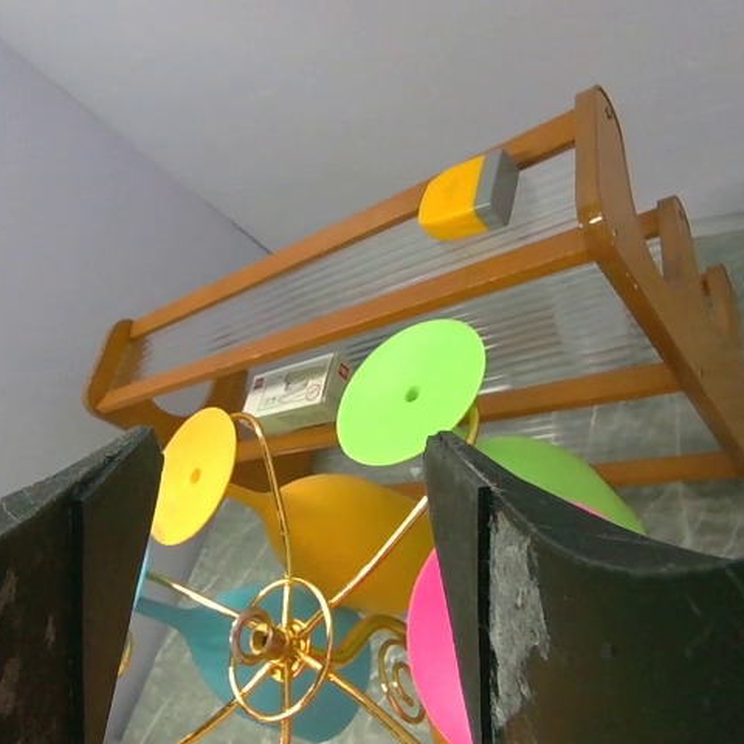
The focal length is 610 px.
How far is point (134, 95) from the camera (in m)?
0.736
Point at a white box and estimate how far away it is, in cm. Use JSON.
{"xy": [295, 396], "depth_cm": 55.7}
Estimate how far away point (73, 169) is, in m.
0.775
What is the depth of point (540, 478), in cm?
28.7
